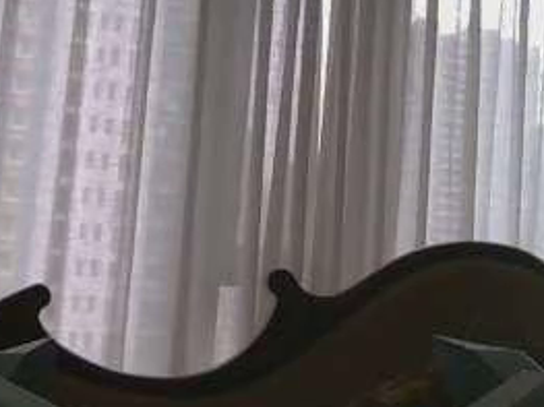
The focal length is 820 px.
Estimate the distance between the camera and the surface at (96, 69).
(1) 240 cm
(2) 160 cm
1
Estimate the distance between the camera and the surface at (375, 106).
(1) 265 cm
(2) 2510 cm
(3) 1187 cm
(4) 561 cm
1
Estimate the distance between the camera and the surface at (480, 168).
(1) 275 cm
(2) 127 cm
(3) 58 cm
1
